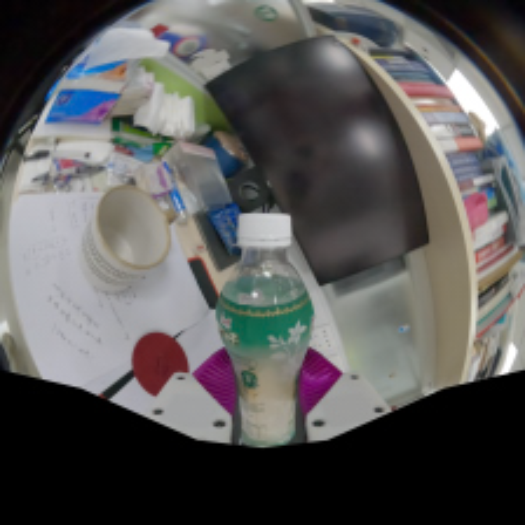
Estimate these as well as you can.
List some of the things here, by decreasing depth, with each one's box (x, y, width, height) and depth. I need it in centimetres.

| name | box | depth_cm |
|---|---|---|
| blue plastic package | [209, 204, 32, 51] | 44.6 |
| black monitor | [206, 35, 223, 249] | 34.7 |
| white paper sheet | [82, 312, 141, 103] | 29.0 |
| white ceramic mug | [80, 185, 91, 108] | 21.4 |
| red round coaster | [131, 333, 59, 63] | 20.4 |

